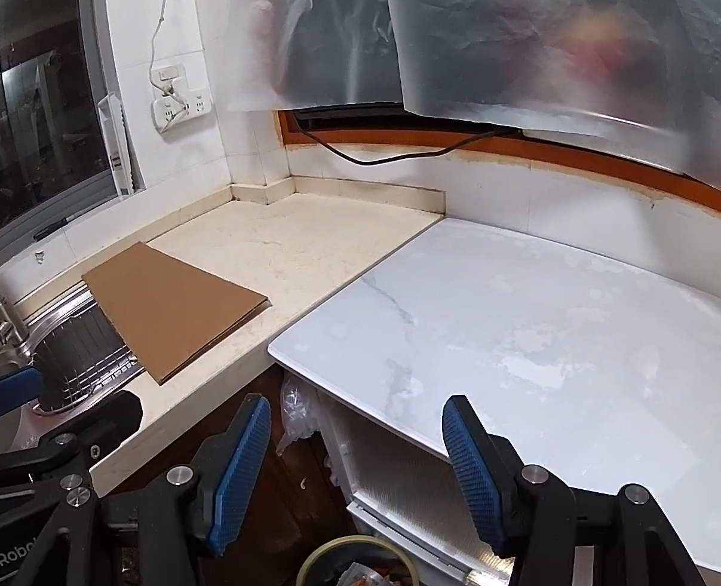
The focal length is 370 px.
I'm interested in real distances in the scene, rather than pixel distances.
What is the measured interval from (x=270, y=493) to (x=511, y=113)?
65.1cm

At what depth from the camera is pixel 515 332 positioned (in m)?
0.366

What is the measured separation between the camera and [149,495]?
62mm

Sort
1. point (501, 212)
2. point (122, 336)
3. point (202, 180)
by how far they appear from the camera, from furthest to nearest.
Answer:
point (202, 180), point (501, 212), point (122, 336)

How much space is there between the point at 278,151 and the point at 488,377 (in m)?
0.743

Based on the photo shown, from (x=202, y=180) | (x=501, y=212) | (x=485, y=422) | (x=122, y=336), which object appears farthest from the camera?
(x=202, y=180)

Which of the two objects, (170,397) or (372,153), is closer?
(170,397)

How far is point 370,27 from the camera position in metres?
0.498

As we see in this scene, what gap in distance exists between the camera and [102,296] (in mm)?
557

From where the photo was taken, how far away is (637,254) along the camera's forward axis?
460mm

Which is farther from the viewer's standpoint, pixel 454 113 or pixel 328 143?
pixel 328 143

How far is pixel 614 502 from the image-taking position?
0.197ft

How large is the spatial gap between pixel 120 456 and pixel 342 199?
0.646m

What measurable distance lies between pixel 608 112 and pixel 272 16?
2.068 feet

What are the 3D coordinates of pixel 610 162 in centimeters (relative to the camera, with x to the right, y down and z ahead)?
(36.8, -19.8, 42.5)

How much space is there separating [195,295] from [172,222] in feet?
1.439

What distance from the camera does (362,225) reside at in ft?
2.104

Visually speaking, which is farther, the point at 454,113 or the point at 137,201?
the point at 137,201

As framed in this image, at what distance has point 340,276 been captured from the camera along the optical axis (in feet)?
1.639

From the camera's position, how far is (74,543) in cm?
4.2

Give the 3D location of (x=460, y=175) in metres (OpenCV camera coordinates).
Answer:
(0.178, -0.208, 0.613)

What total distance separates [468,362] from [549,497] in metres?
0.285

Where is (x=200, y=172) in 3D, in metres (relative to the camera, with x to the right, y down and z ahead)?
(-0.412, -0.318, 0.857)
